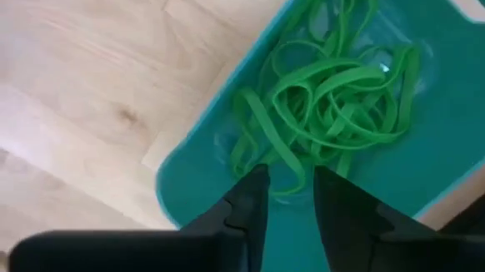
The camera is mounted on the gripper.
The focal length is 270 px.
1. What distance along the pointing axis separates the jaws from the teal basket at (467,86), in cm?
Estimated 3.2cm.
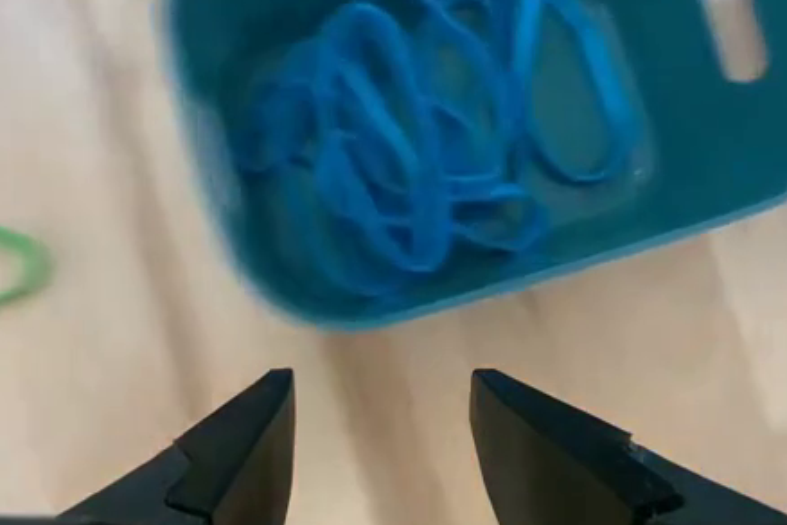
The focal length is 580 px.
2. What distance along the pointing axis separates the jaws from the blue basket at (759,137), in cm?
Estimated 6.6cm.
